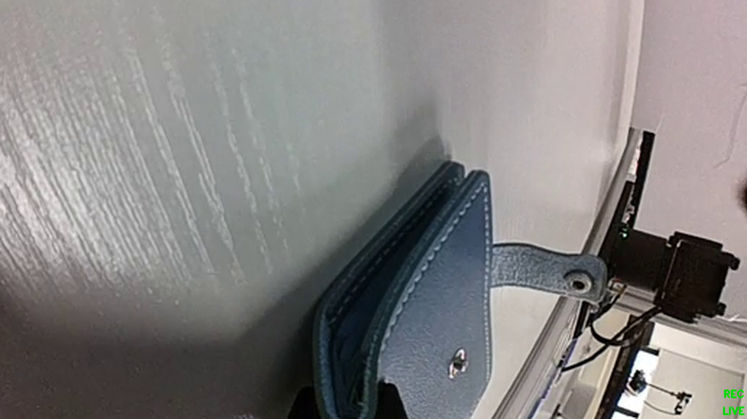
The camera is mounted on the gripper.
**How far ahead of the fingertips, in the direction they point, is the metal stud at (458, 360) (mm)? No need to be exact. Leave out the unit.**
29

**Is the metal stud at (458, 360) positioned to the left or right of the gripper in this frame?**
right

